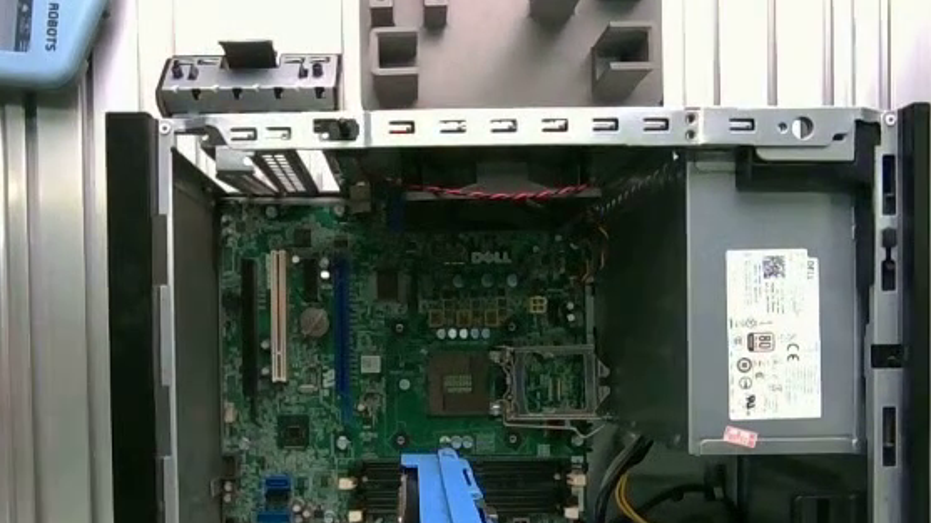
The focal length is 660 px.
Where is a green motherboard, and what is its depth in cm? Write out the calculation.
Position in the image: (385, 333)
Opposite edges: (224, 380), (597, 380)
Apparent size = 597 - 224 = 373 px
True size ≈ 24.4 cm
Distance from the camera = focal length * true size / apparent size = 660 * 24.4 / 373 = 43.2 cm
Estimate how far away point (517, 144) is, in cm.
28.4
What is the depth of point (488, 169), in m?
0.30
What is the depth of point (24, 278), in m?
0.46
